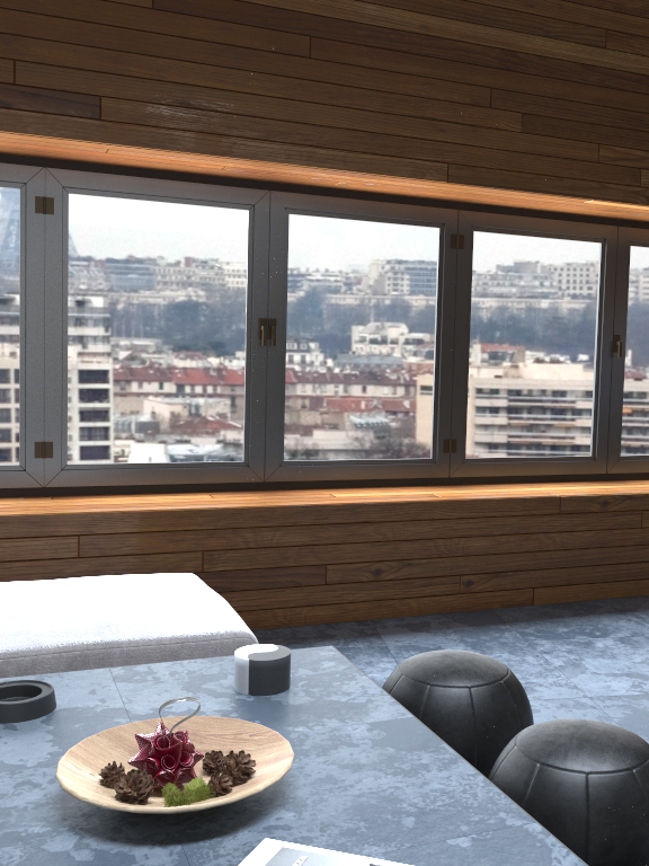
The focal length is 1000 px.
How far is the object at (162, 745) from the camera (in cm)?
173.0
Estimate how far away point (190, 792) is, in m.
1.65
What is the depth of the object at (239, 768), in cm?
173.3
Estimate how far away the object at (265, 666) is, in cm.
228.0
